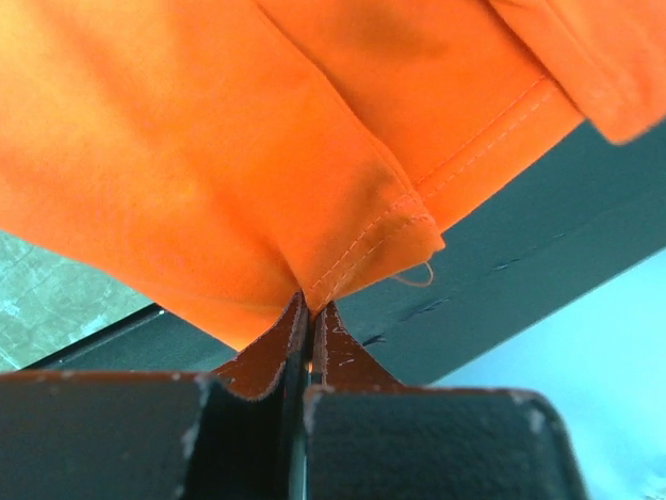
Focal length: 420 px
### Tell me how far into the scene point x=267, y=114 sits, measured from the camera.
approximately 12.8 centimetres

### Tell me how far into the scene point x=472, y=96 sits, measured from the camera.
approximately 13.1 centimetres

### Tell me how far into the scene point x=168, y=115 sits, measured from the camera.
approximately 12.3 centimetres

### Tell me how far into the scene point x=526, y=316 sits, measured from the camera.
approximately 23.3 centimetres

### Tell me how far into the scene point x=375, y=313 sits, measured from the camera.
approximately 19.5 centimetres

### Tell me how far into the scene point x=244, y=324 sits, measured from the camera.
approximately 14.7 centimetres

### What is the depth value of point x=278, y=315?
approximately 14.6 centimetres

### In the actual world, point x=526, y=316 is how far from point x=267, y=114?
approximately 18.4 centimetres

